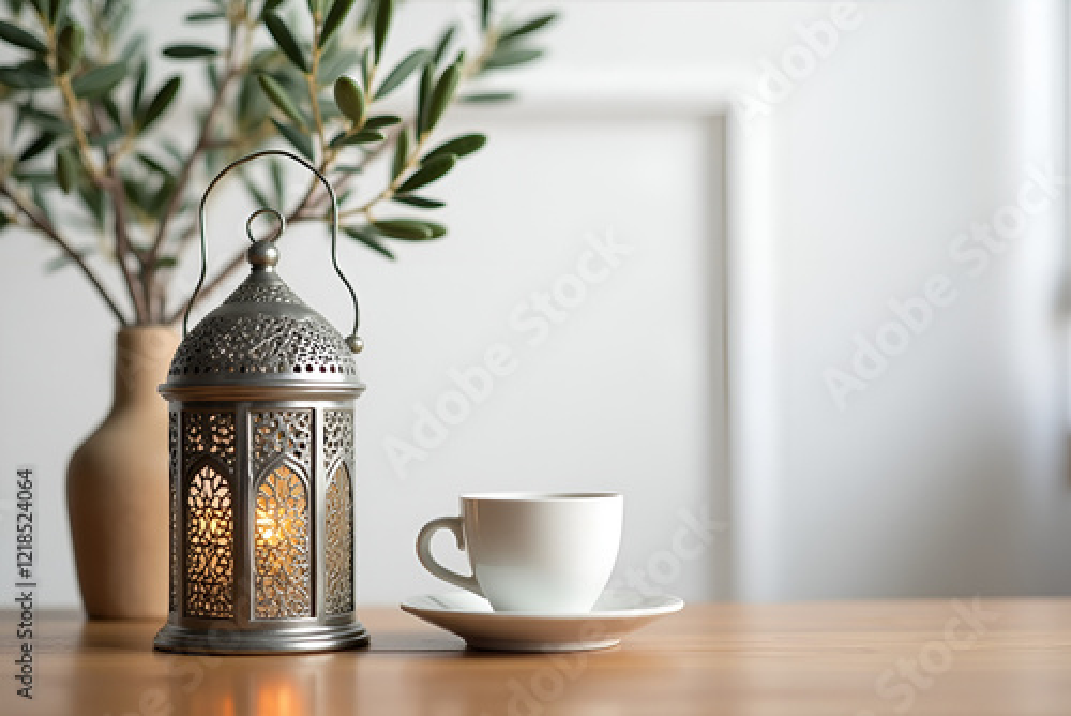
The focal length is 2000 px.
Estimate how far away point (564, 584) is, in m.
1.088
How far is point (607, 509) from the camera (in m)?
1.095
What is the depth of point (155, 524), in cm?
126.7
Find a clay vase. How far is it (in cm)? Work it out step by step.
Position in the image: (125, 487)
Opposite edges: (114, 618), (140, 326)
Span in the image = sqrt((140 - 114)**2 + (618 - 326)**2) = 293 px
Physical span ~ 18.5 cm
Distance = focal length * physical span / span in the image = 2000 * 18.5 / 293 = 126.3 cm
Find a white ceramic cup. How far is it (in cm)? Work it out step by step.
Position in the image: (532, 547)
Opposite edges: (416, 549), (617, 547)
Span in the image = sqrt((617 - 416)**2 + (549 - 547)**2) = 201 px
Physical span ~ 10.9 cm
Distance = focal length * physical span / span in the image = 2000 * 10.9 / 201 = 108.5 cm
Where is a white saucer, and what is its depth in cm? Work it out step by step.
Position in the image: (540, 624)
Opposite edges: (401, 607), (682, 605)
Span in the image = sqrt((682 - 401)**2 + (607 - 605)**2) = 281 px
Physical span ~ 14.9 cm
Distance = focal length * physical span / span in the image = 2000 * 14.9 / 281 = 106.0 cm
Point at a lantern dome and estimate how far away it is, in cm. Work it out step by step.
Position in the image: (264, 339)
Opposite edges: (180, 344), (343, 339)
Span in the image = sqrt((343 - 180)**2 + (344 - 339)**2) = 163 px
Physical span ~ 8.8 cm
Distance = focal length * physical span / span in the image = 2000 * 8.8 / 163 = 108.0 cm
